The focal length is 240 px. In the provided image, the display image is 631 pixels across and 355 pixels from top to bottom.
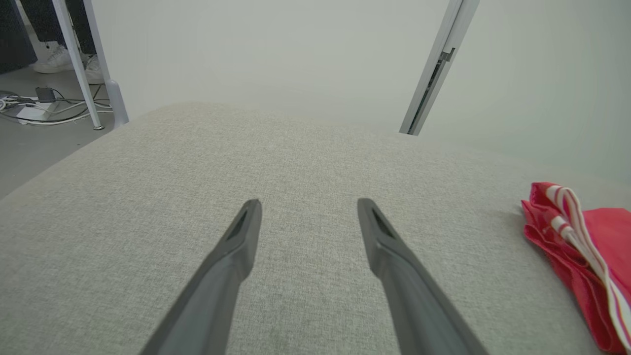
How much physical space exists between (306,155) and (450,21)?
591 millimetres

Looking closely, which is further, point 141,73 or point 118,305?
point 141,73

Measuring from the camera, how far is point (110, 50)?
0.724m

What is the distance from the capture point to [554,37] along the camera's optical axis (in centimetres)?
60.1

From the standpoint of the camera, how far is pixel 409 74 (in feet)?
2.275

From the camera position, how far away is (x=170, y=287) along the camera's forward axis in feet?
0.533

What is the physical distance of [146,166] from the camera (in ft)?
0.855

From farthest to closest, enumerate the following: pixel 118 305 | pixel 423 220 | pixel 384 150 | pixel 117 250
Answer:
pixel 384 150
pixel 423 220
pixel 117 250
pixel 118 305

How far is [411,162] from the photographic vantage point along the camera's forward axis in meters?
0.340

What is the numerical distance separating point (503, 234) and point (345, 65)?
0.591 m

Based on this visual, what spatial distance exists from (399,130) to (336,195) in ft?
2.025

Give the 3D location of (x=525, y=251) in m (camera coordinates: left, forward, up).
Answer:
(-0.205, 0.228, -0.078)

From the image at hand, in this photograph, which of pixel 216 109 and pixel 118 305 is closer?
pixel 118 305

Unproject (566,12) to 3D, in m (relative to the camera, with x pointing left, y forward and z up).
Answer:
(-0.636, 0.567, 0.401)

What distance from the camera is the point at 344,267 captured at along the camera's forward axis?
18.9cm

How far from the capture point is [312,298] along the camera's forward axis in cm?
16.9

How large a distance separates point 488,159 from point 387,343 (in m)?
0.382

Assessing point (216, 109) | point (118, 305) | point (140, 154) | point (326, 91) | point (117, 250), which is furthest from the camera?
point (326, 91)

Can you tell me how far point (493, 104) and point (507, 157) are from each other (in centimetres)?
37.2

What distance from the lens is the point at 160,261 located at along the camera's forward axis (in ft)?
0.576

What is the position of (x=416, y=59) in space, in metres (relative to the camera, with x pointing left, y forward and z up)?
(-0.283, 0.669, 0.309)

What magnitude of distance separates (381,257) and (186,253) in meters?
0.161
